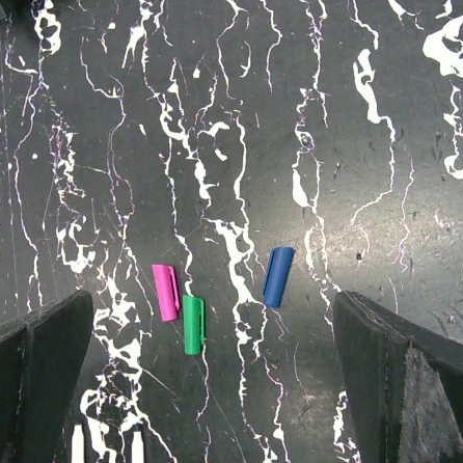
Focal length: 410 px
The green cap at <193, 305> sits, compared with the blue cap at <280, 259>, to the left in the photo.
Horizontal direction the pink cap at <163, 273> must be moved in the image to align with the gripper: right.
